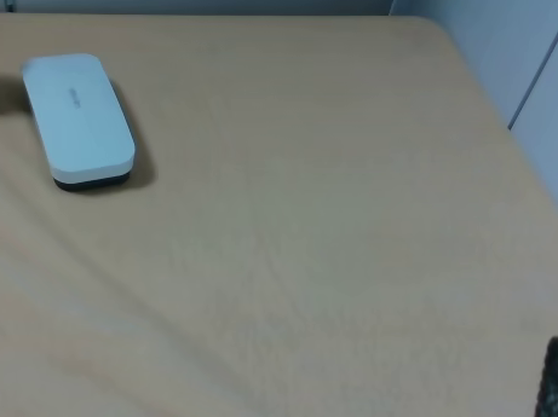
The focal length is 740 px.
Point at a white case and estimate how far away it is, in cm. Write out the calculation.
Location: (75, 106)
Opposite edges: (38, 132), (119, 107)
Span in the image = √((119 - 38)² + (132 - 107)²) = 85 px
True span ≈ 6.1 cm
Distance = focal length · true span / span in the image = 740 · 6.1 / 85 = 53.1 cm
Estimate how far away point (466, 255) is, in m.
0.520
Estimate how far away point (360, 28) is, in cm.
70.0
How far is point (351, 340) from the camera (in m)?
0.460
